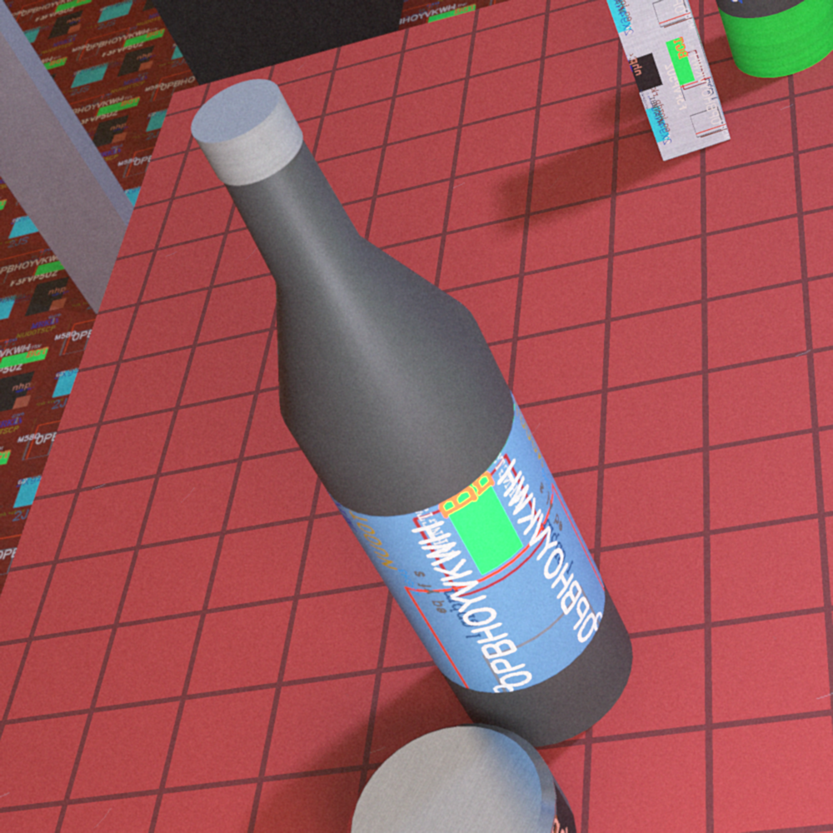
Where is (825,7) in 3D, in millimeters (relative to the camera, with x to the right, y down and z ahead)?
(220, -221, 916)

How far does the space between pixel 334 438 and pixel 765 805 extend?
219 millimetres

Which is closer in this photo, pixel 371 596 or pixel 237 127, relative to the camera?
pixel 237 127

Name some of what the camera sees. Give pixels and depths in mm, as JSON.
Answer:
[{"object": "bottle", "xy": [421, 444], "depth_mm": 571}]

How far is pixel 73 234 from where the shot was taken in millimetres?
2479

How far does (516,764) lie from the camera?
0.646 metres

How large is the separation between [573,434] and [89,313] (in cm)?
190.1

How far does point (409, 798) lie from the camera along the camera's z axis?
65.3 cm

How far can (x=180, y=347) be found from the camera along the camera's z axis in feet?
3.183

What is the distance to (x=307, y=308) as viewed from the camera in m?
0.553

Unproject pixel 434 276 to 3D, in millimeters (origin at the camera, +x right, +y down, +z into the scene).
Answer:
(10, -77, 927)

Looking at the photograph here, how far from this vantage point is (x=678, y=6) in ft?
2.804

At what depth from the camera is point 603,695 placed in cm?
68.3

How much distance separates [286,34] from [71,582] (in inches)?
67.42

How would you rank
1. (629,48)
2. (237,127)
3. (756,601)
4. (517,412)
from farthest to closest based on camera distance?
1. (629,48)
2. (756,601)
3. (517,412)
4. (237,127)

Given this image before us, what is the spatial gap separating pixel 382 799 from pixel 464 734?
0.132ft

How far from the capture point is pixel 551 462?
798 millimetres

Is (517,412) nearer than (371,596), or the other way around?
(517,412)
